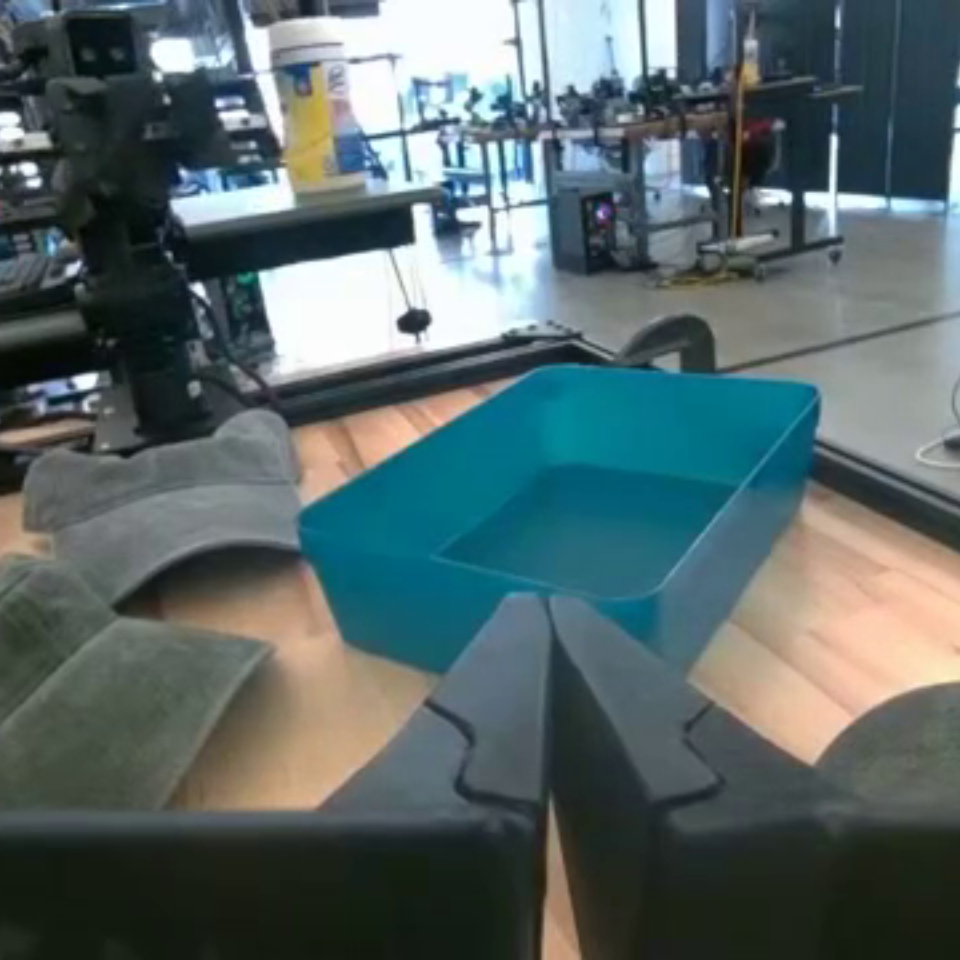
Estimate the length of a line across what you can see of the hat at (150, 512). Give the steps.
Actual span ≈ 14.7 cm
Opposite edges: (54, 533), (294, 483)
Span in pixels = √((294 - 54)² + (533 - 483)²) = 245 px
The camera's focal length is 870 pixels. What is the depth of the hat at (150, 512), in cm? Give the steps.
Distance from the camera = focal length × actual span / span in pixels = 870 × 14.7 / 245 = 52.2 cm
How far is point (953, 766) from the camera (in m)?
0.26
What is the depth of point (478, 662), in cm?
8.3
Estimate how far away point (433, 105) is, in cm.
503.0
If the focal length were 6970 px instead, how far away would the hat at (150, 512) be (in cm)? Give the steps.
Distance from the camera = focal length × actual span / span in pixels = 6970 × 14.7 / 245 = 418.2 cm
